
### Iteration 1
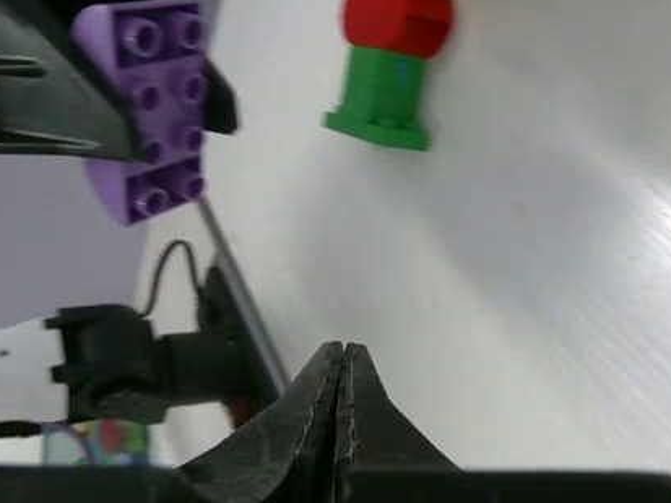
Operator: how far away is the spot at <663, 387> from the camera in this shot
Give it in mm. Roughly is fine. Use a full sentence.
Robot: The distance between the lens and the spot at <663, 387> is 225 mm.

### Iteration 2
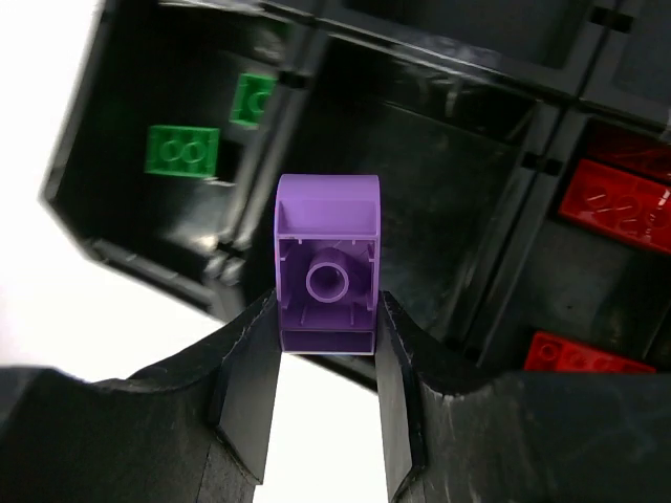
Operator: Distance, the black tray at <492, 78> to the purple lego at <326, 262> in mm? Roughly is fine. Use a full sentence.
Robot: The black tray at <492, 78> and the purple lego at <326, 262> are 117 mm apart.
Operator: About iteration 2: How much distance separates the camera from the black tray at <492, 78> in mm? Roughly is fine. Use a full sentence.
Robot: The scene depth at the black tray at <492, 78> is 178 mm.

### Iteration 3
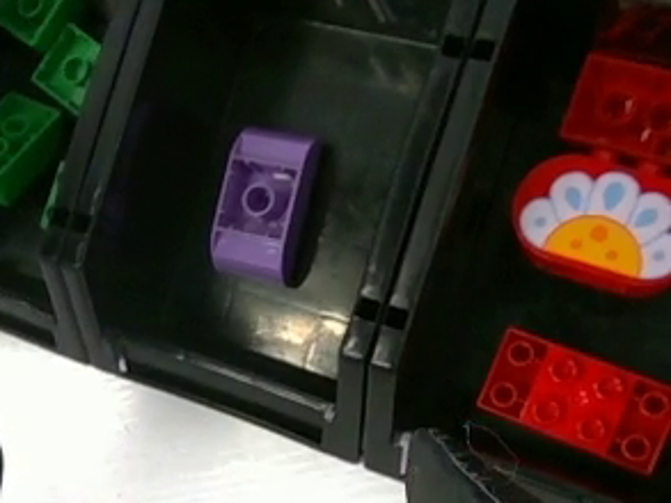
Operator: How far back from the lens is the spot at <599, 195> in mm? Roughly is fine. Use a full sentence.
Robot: The spot at <599, 195> appears at a camera distance of 323 mm.
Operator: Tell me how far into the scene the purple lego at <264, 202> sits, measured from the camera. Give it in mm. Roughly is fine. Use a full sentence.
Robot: In this image, the depth of the purple lego at <264, 202> is roughly 372 mm.
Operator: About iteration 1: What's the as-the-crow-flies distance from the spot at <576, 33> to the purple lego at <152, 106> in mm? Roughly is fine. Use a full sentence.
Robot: The direct distance between the spot at <576, 33> and the purple lego at <152, 106> works out to 178 mm.

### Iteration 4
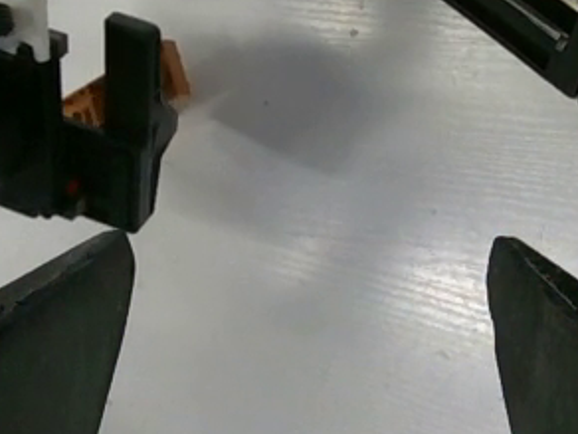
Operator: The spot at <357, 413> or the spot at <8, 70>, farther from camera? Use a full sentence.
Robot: Measured from the camera, the farther of the spot at <357, 413> and the spot at <8, 70> is the spot at <357, 413>.
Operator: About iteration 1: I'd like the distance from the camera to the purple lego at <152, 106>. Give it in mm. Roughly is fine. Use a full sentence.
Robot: The camera sees the purple lego at <152, 106> at a depth of 179 mm.

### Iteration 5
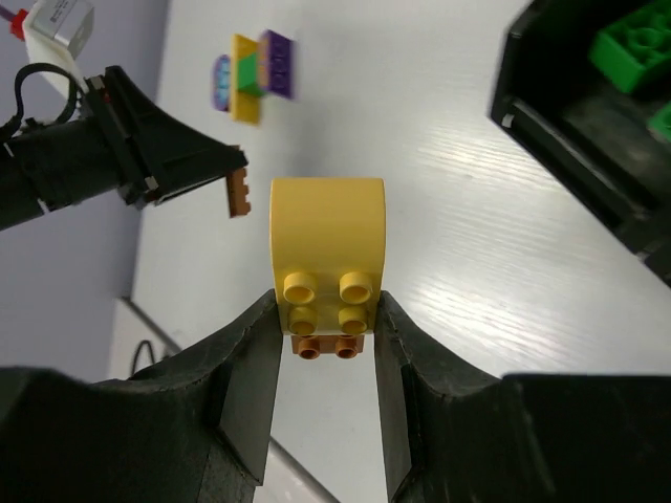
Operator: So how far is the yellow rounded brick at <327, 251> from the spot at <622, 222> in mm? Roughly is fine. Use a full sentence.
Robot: The segment joining the yellow rounded brick at <327, 251> and the spot at <622, 222> has a length of 173 mm.
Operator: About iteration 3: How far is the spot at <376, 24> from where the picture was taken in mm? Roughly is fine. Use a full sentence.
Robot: Relative to the camera, the spot at <376, 24> sits at a depth of 377 mm.
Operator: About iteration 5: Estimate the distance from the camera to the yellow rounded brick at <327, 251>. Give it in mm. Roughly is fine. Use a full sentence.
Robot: From where the picture was taken, the yellow rounded brick at <327, 251> is about 115 mm away.
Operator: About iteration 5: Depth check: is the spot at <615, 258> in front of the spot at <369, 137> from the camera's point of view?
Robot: yes
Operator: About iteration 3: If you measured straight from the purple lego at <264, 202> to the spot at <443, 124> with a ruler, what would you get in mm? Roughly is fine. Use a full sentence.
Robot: The purple lego at <264, 202> and the spot at <443, 124> are 101 mm apart.
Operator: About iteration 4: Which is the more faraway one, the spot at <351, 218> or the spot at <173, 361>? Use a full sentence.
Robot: Comparing the spot at <173, 361> and the spot at <351, 218>, the more distant object is the spot at <173, 361>.
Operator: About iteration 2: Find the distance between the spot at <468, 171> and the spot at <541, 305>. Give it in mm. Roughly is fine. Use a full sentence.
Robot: Between the spot at <468, 171> and the spot at <541, 305>, the distance is 94 mm.
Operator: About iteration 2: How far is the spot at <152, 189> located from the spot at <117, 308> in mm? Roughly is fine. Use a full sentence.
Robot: The vector from the spot at <152, 189> to the spot at <117, 308> has a length of 95 mm.
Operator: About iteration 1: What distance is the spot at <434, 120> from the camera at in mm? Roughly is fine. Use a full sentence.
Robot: The spot at <434, 120> has a depth from the camera of 341 mm.
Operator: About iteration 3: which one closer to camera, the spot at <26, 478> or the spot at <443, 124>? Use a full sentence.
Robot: Comparing the spot at <26, 478> with the spot at <443, 124>, the nearer to the camera is the spot at <443, 124>.
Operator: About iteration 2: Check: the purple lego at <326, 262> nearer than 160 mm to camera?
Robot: yes
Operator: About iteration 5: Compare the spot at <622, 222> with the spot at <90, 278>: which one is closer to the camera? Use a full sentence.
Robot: When the spot at <622, 222> and the spot at <90, 278> are compared by distance to the camera, the closer is the spot at <622, 222>.
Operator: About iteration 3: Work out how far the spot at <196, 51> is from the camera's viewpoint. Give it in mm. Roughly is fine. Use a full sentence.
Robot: The camera sees the spot at <196, 51> at a depth of 357 mm.
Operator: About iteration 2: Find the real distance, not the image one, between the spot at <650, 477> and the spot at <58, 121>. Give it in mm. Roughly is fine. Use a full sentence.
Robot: The distance separating the spot at <650, 477> and the spot at <58, 121> is roughly 396 mm.
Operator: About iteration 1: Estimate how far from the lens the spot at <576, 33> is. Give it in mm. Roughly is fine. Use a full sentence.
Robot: In camera coordinates, the spot at <576, 33> has a depth of 262 mm.
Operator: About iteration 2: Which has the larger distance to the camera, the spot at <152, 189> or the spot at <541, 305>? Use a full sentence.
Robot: Of the spot at <152, 189> and the spot at <541, 305>, the one farther from the camera is the spot at <152, 189>.
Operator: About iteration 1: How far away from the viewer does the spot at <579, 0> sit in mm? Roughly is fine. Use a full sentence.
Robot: The distance from the camera to the spot at <579, 0> is 260 mm.
